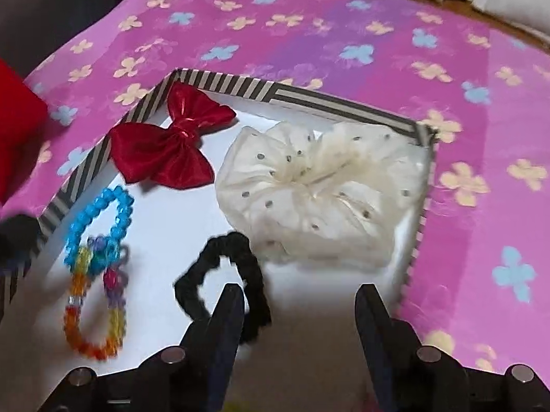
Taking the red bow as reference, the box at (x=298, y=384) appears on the right side in the photo.
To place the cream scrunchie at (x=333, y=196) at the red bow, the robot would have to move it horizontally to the left in the image.
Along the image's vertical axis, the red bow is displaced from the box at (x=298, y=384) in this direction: up.
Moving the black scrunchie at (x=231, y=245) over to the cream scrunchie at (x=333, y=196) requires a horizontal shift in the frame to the right.
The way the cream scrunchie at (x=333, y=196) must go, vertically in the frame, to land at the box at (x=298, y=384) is down.
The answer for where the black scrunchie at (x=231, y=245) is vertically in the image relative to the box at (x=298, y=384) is up.
